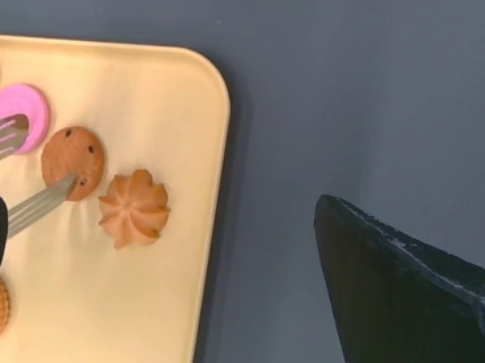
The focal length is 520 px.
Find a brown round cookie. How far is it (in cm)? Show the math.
Location: (73, 151)
Endpoints: (46, 143), (100, 180)
Apparent span = sqrt((100 - 46)**2 + (180 - 143)**2) = 65 px
Physical span ~ 3.8 cm
Depth = focal length * physical span / apparent span = 520 * 3.8 / 65 = 30.4 cm
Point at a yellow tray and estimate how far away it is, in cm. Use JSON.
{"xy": [90, 361], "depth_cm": 29.6}
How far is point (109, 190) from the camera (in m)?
0.298
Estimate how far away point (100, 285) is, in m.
0.298
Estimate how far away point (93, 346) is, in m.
0.296
